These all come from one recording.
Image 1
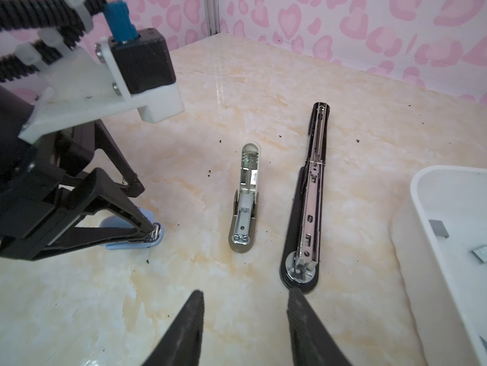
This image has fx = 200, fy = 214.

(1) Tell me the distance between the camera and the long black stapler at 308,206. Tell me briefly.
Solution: The depth is 8.6 inches.
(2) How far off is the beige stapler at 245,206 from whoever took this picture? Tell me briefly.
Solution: 9.0 inches.
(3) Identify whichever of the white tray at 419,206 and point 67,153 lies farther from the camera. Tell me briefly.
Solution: It's the white tray at 419,206.
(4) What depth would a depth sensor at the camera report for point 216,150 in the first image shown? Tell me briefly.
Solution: Its depth is about 12.6 inches.
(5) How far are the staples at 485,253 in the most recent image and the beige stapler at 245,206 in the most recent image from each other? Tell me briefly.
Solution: 9.8 inches
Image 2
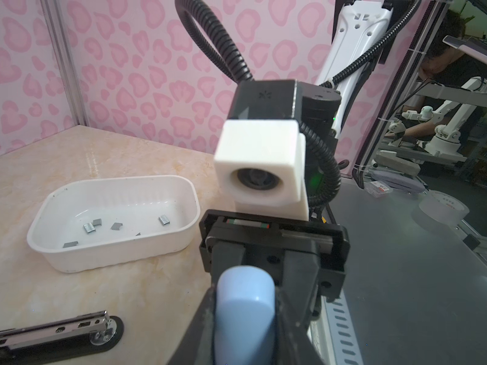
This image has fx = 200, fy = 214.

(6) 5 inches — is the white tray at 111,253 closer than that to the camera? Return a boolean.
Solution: False
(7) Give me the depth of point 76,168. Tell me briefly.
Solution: About 20.9 inches from the camera.
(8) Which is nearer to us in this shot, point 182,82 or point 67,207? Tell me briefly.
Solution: Point 67,207 is nearer the lens.
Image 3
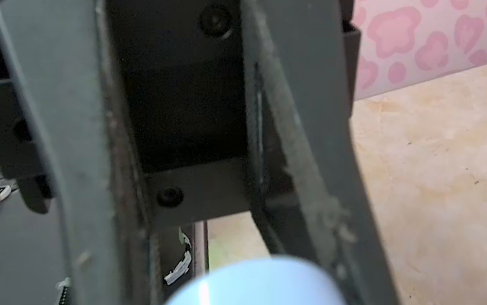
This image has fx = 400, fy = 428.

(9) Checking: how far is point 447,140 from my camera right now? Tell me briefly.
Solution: It's roughly 18.9 inches from the lens.
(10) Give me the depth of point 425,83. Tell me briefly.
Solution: I'd say 23.6 inches.
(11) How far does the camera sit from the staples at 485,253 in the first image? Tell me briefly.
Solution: About 8.1 inches from the camera.
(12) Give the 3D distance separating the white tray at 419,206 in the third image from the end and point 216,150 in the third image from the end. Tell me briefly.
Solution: Estimated: 9.8 inches.
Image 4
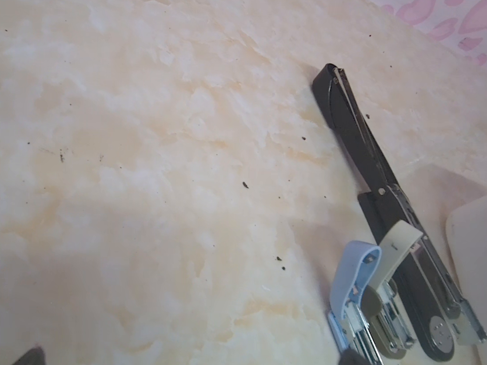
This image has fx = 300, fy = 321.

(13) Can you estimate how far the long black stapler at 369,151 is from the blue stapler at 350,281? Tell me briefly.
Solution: Around 5.8 inches, point to point.
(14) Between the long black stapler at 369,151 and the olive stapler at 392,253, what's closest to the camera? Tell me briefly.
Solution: Closer: the olive stapler
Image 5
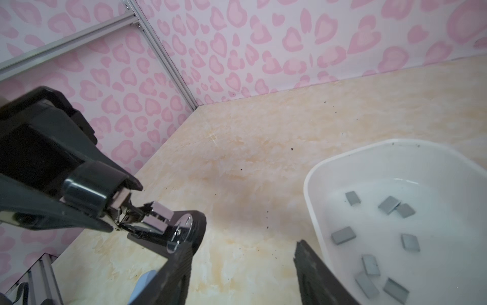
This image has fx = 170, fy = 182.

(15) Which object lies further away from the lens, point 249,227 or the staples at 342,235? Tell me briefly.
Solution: That's point 249,227.
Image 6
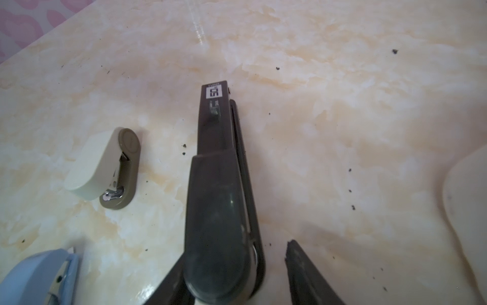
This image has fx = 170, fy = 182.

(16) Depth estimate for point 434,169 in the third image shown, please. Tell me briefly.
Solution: It's about 17.4 inches away.
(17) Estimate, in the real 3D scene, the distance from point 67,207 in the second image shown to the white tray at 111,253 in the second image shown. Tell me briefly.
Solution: About 5.9 inches, straight-line.
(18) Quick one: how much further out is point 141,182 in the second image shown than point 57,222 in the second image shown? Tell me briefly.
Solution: Just about 3.2 inches.
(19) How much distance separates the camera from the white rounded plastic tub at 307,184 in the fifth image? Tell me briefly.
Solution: 9.1 inches.
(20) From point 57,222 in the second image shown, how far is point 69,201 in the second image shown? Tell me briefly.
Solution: ~1.6 inches
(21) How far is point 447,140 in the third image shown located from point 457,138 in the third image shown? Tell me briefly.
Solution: Approximately 0.5 inches.
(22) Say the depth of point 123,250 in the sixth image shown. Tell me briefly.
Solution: Its depth is about 5.2 inches.
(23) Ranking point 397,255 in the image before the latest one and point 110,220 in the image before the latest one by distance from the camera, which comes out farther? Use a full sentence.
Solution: The more distant is point 397,255 in the image before the latest one.
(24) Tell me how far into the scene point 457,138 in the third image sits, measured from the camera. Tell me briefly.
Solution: It's roughly 18.7 inches from the lens.
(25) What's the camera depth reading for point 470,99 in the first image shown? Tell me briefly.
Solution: About 16.8 inches from the camera.
